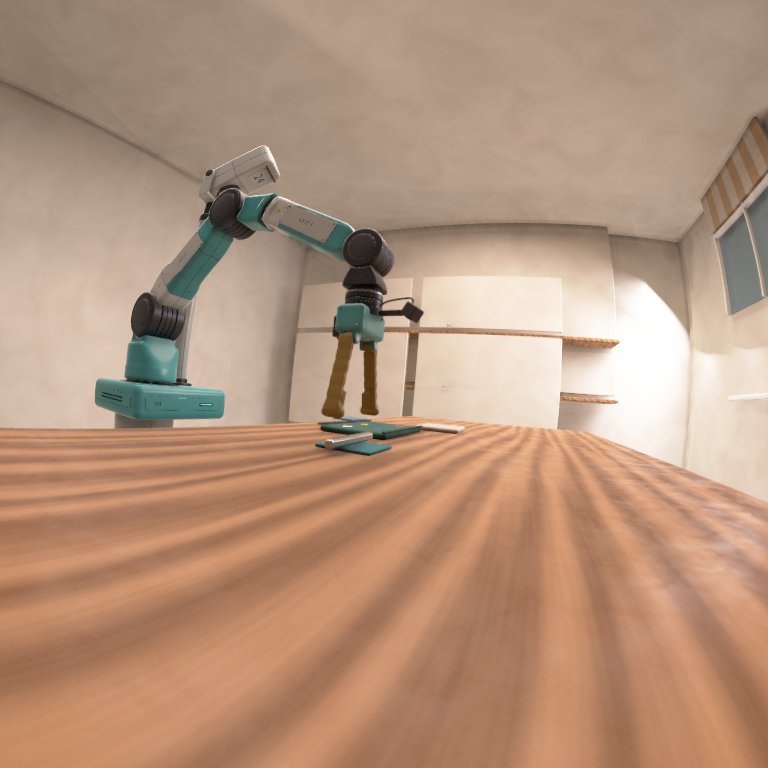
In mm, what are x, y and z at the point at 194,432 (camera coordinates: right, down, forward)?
(-296, 76, 471)

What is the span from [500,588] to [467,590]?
1.6cm

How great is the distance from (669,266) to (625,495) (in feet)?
12.069

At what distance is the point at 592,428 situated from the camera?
2.748 m

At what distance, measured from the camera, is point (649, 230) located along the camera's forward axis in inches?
94.96

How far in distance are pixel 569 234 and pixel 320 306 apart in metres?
2.647

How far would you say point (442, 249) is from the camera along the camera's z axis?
3.274 meters

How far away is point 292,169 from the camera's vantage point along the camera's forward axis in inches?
95.53

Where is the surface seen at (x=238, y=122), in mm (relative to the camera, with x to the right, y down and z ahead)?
(-1042, -1873, 1771)

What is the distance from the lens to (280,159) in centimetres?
227.5

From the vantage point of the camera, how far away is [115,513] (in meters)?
0.146

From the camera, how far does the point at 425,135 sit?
1.939 metres

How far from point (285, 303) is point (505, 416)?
2.815 meters

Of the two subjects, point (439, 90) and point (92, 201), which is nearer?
point (439, 90)

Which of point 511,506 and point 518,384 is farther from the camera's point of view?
point 518,384

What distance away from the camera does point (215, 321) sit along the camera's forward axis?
296.8 centimetres

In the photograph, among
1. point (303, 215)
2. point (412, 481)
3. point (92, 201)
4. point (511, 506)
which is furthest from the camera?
point (92, 201)

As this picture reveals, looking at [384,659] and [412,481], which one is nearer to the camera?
[384,659]

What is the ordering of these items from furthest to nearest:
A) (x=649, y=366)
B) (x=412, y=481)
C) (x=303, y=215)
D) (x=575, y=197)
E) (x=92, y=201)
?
(x=649, y=366), (x=575, y=197), (x=92, y=201), (x=303, y=215), (x=412, y=481)

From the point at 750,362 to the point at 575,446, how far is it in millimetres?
2222

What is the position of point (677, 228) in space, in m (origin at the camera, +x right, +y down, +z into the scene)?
(2.862, -1.516, 2.187)

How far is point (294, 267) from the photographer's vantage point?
3.999m

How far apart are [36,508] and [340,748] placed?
0.201 meters
